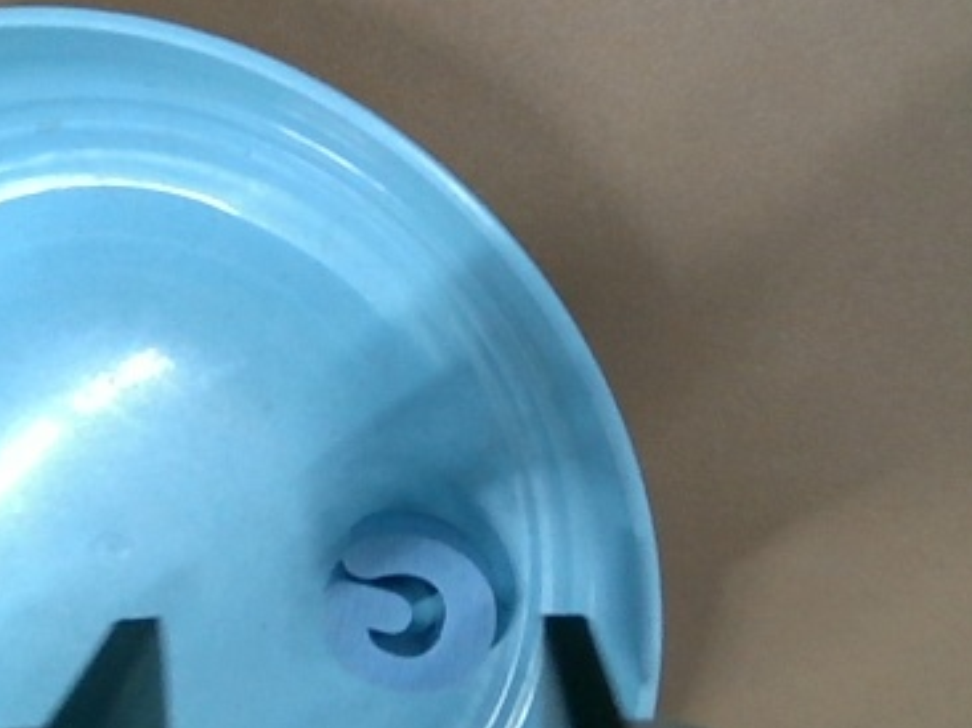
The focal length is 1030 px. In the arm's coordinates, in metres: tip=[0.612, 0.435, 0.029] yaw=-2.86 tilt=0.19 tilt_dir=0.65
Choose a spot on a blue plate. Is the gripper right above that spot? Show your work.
Blue plate: pixel (33, 325)
Where the gripper would land: (376, 602)
Offset right in the image ≈ -0.065 m
Offset up in the image ≈ 0.047 m
Image right, in the arm's axes = (cos(yaw), sin(yaw)) = (cos(-2.86), sin(-2.86)) = (-0.961, -0.278)
Image up, in the arm's axes = (-sin(yaw), cos(yaw)) = (0.278, -0.961)
Move = offset right × image right + offset up × image up = -0.065 × (-0.961, -0.278) + 0.047 × (0.278, -0.961) = (0.076, -0.027) m
Goal = tip + move = (0.612, 0.435) + (0.076, -0.027) = (0.688, 0.408) m
Distance to move = √(0.076² + (-0.027)²) = 0.081 m
Lined up (within 0.02 m)? 0.081 ≥ 0.02, so no
